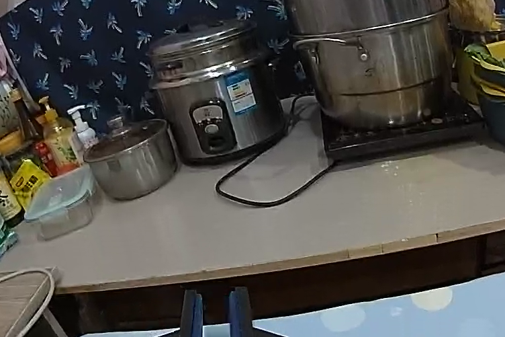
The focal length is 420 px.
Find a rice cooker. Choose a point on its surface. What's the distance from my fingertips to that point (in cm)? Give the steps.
Where the fingertips would meet: at (219, 315), depth: about 12.9 cm
Rice cooker: at (214, 87), depth: about 74.7 cm
Ahead = object depth - fingertip depth = 74.7 - 12.9 = 61.8 cm
Right of the fingertips: about -0.3 cm
Down from the fingertips: about -24.4 cm
Straight-line distance = sqrt(ahead^2 + right^2 + down^2) = sqrt(61.8^2 + (-0.3)^2 + (-24.4)^2) = 66.4 cm
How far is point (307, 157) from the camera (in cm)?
75.3
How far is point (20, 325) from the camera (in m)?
0.534
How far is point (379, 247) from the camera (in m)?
0.485
